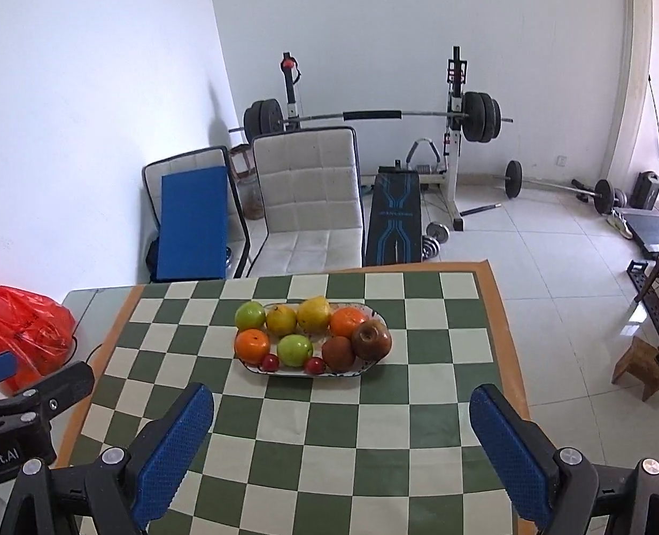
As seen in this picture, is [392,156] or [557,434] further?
[392,156]

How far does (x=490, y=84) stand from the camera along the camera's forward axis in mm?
1808

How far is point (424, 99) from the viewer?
1.962 metres

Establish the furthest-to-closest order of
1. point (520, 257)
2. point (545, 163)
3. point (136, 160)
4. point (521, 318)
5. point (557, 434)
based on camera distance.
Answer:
point (545, 163)
point (520, 257)
point (521, 318)
point (136, 160)
point (557, 434)

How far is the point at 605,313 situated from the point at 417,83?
1811 millimetres

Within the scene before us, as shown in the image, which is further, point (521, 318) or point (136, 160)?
point (521, 318)

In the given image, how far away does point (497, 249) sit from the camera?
1.761m

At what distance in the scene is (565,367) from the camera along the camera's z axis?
44.83 inches

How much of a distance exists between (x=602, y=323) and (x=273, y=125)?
2130mm

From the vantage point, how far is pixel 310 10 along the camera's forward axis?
1.627m

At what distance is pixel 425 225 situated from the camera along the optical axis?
6.539 feet

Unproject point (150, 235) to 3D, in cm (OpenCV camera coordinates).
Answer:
(-78.4, -15.1, 129.4)

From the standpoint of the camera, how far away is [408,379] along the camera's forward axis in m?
0.506

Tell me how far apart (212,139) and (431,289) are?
5.674 ft

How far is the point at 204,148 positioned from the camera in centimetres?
119.9

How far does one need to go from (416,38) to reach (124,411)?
7.595 feet

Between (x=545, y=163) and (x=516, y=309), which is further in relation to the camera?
(x=545, y=163)

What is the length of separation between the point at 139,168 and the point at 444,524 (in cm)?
150.7

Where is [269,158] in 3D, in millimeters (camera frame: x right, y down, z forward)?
(-227, -415, 1195)

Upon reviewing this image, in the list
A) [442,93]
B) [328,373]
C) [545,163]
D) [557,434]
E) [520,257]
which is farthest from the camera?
[545,163]

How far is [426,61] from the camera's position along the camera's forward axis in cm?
178.3

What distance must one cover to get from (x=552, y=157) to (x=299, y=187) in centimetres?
210.7

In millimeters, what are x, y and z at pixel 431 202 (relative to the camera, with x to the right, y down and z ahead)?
(709, -466, 2208)
